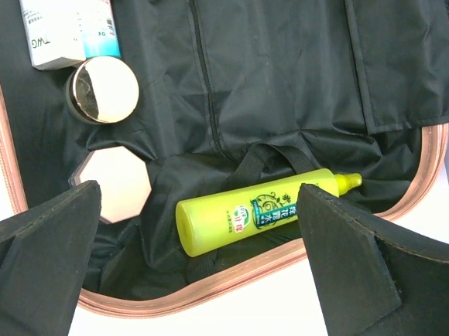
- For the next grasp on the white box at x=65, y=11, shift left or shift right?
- Left.
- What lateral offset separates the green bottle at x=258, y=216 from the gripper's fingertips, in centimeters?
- 5.1 centimeters right.
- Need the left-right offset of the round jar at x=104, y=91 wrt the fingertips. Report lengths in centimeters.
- 8.0 centimeters left.
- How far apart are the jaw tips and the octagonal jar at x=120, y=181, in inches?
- 6.3 inches.
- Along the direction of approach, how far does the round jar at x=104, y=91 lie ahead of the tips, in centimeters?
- 13.3 centimeters.
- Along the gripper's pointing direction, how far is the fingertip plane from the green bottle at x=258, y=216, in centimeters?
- 6.6 centimeters.
